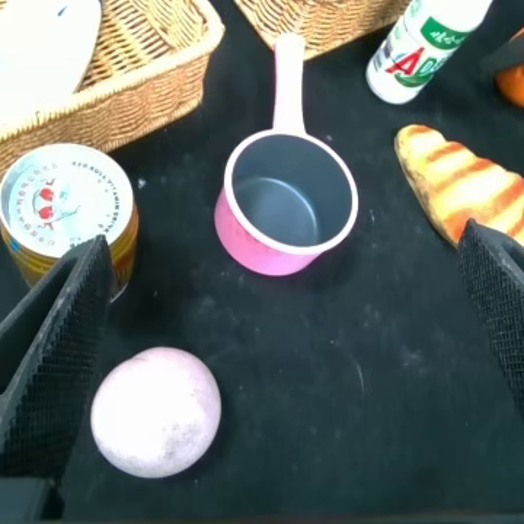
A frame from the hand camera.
Ignore everything else; how wide is the egg, in inches? Answer: About 2.6 in.
How far into the scene is the can at x=67, y=203, counting from the camera, in inches? Answer: About 8.7 in.
